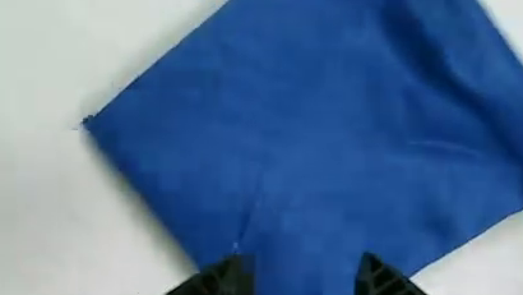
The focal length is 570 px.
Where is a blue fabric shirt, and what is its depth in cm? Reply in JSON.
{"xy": [348, 114], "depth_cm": 26.6}
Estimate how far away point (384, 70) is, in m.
0.262
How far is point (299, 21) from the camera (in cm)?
26.0
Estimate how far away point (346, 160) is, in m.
0.267
